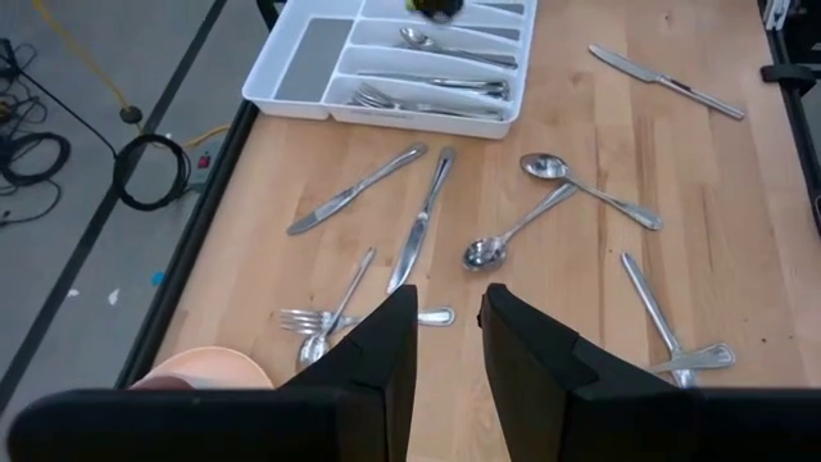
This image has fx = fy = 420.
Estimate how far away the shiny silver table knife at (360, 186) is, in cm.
54.9
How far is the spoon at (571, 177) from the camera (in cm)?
48.7
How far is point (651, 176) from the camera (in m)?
0.50
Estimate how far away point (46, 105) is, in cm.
198.9
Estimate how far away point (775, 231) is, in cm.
45.5
